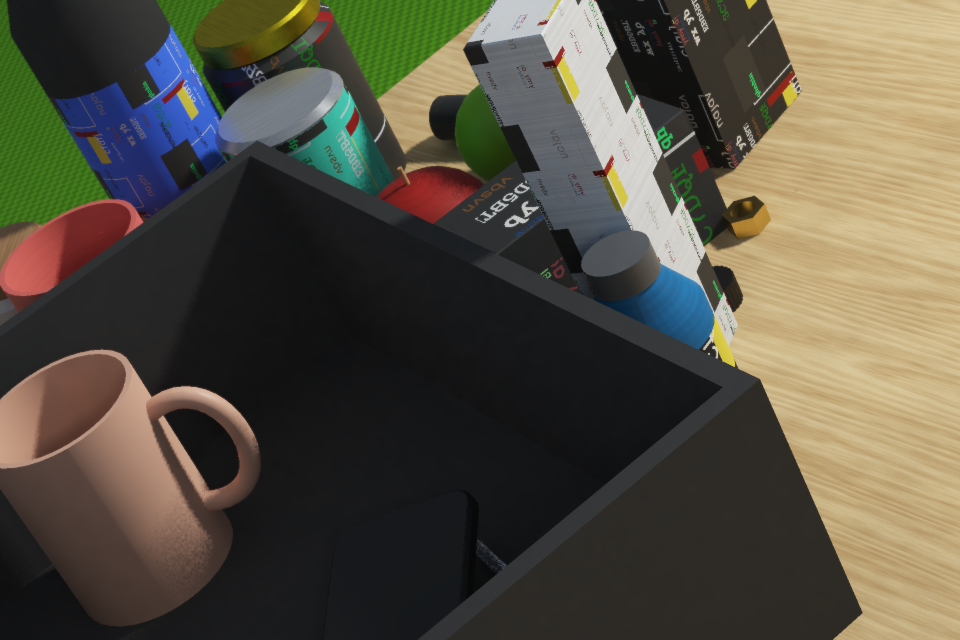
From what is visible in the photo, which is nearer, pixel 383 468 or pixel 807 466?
pixel 807 466

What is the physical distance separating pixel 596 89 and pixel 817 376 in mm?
163

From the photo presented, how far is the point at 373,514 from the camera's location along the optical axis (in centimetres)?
103.1

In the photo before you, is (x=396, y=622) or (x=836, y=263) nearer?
(x=396, y=622)

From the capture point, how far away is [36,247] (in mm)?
1168

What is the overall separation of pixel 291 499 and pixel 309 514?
20mm

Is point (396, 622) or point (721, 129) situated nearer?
point (396, 622)

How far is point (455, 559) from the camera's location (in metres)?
0.92

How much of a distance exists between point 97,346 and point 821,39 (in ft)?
1.40

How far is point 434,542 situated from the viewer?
36.91 inches

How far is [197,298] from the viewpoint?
111.1 cm

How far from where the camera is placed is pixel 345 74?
1233mm

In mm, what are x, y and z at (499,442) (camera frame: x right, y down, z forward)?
(9, 57, 1035)

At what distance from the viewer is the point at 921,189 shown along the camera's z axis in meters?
1.06

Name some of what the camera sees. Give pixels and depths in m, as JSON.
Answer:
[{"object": "mug", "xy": [118, 484], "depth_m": 1.001}, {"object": "box", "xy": [584, 137], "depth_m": 0.929}]

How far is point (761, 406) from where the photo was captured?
79.8 cm

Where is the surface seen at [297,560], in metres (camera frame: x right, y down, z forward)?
(-0.084, 0.110, 1.027)

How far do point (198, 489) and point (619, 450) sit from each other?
220 mm
